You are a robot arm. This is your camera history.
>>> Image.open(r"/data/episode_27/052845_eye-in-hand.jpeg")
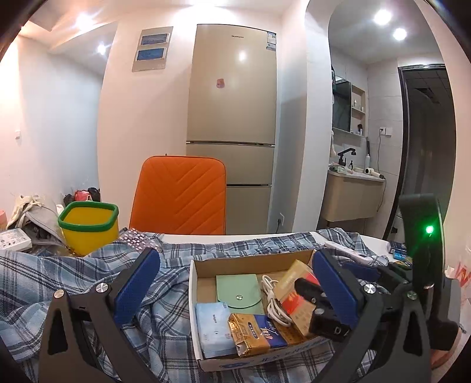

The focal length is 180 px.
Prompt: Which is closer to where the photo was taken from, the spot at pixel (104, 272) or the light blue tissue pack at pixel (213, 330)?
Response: The light blue tissue pack at pixel (213, 330)

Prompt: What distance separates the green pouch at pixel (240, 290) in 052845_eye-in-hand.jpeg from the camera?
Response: 26.0 centimeters

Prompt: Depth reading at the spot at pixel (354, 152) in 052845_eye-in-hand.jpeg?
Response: 146.1 centimeters

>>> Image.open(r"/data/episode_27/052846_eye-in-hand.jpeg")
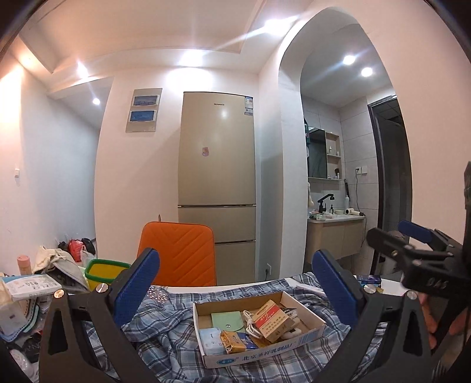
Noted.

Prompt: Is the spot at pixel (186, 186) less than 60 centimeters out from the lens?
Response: No

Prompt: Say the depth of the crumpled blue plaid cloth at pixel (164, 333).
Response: 26.4 centimeters

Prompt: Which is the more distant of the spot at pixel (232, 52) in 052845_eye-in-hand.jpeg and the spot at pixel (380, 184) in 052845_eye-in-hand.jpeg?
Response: The spot at pixel (380, 184) in 052845_eye-in-hand.jpeg

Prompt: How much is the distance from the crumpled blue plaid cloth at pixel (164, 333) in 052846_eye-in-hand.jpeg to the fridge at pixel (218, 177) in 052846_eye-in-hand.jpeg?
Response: 99.6 centimeters

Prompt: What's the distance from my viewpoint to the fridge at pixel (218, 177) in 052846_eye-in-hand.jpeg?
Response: 117.5 centimeters

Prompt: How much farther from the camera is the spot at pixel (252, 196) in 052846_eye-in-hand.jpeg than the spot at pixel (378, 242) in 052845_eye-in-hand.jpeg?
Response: 81.4 centimeters

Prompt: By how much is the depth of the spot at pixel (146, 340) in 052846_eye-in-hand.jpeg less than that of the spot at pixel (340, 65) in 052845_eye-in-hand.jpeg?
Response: 117.4 centimeters

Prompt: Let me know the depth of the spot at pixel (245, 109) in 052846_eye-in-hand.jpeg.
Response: 122.4 centimeters

